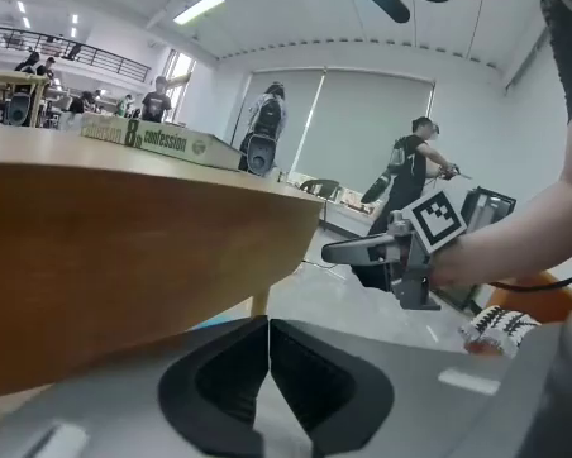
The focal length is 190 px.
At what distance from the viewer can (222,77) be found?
3.506 metres

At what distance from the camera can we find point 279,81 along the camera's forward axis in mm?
3071

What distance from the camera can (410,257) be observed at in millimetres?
224

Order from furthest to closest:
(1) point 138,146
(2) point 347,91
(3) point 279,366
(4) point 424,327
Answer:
(2) point 347,91, (4) point 424,327, (1) point 138,146, (3) point 279,366

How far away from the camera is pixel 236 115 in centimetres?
355.1

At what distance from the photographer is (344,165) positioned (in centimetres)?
270.6

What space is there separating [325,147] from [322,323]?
2710mm

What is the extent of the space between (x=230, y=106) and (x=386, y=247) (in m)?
4.319

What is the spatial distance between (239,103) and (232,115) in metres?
0.338

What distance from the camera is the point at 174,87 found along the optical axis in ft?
12.794

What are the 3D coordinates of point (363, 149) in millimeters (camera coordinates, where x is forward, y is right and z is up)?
(2548, 1130, 1127)

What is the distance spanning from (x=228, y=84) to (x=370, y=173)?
353.7 cm

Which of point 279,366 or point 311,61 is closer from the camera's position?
point 279,366

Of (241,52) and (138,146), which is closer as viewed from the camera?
(138,146)

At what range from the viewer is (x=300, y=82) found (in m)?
2.885

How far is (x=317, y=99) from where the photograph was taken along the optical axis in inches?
109.64

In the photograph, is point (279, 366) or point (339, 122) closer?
point (279, 366)

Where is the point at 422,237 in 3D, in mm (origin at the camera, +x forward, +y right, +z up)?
(214, 170, -11)

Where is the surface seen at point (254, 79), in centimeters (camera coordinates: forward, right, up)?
(331.4, -58.7, 313.3)

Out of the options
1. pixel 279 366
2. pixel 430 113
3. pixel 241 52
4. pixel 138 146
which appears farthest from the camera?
pixel 241 52

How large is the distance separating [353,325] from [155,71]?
6090 mm

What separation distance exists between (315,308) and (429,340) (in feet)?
2.098

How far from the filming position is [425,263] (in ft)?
0.712
